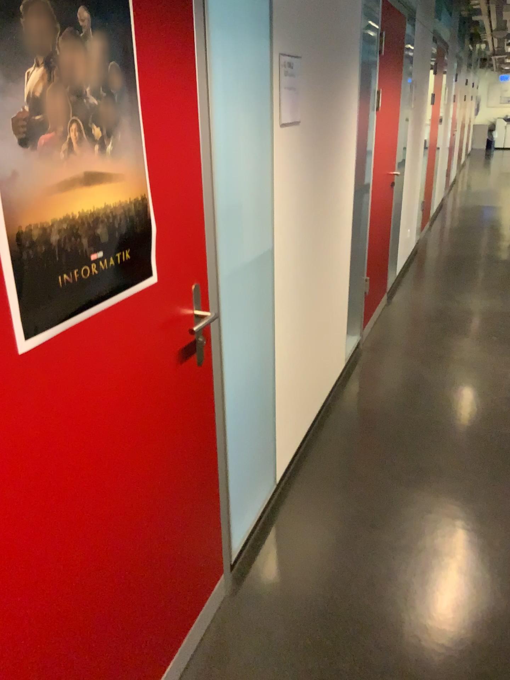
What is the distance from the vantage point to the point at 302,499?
2.42m

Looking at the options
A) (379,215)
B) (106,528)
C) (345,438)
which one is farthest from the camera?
(379,215)

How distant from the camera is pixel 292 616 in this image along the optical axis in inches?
73.1

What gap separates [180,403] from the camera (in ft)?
4.93

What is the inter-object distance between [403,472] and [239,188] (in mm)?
1543

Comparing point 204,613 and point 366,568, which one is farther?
point 366,568

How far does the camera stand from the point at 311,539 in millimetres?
2189

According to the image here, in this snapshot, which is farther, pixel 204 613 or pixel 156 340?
pixel 204 613

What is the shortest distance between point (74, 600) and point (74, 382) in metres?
0.46

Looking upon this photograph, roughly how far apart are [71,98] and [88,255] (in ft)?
0.87

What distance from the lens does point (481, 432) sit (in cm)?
287

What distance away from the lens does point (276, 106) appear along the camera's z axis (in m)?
1.95

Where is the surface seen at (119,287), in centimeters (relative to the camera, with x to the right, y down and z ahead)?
(-27, -9, 115)

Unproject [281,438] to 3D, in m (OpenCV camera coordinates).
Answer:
(0.12, 0.46, 2.44)

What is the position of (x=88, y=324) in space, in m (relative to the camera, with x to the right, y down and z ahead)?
(-0.32, -0.02, 1.08)

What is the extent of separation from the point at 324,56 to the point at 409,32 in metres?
2.64

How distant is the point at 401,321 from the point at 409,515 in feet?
7.55

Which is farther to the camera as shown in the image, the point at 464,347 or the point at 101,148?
the point at 464,347

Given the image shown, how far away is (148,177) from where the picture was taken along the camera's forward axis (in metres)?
1.19

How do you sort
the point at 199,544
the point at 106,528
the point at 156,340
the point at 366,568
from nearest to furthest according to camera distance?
1. the point at 106,528
2. the point at 156,340
3. the point at 199,544
4. the point at 366,568

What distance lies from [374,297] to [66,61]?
3.74m

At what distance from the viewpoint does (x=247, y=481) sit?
6.91 feet

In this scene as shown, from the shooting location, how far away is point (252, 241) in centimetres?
190
